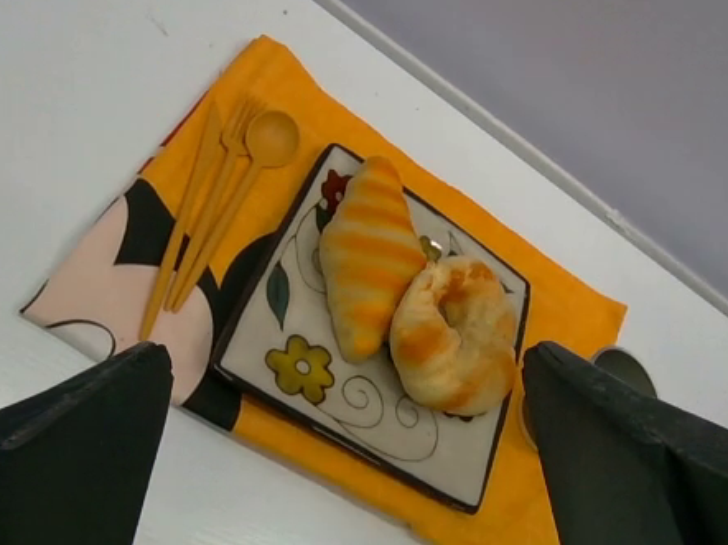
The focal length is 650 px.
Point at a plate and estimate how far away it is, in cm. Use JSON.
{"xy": [277, 349], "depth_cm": 41.1}
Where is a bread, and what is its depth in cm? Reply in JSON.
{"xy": [373, 254], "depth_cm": 42.8}
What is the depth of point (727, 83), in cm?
55.8
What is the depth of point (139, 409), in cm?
13.0
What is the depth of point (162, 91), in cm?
45.8
